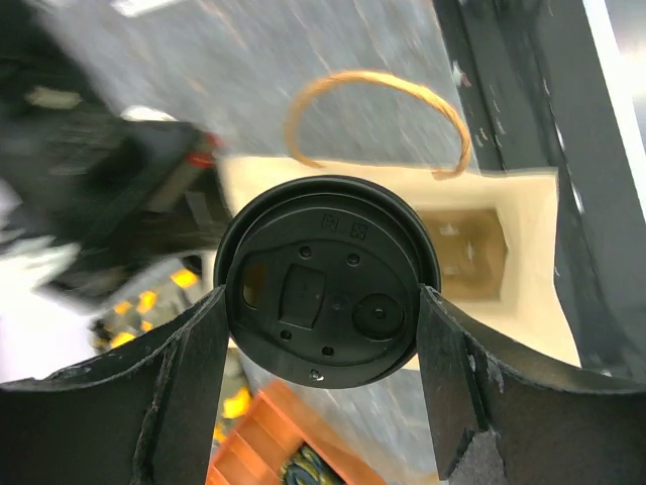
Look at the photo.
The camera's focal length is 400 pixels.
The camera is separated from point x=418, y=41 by 47 centimeters.
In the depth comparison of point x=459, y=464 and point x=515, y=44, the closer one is point x=459, y=464.
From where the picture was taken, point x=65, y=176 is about 15 centimeters away.
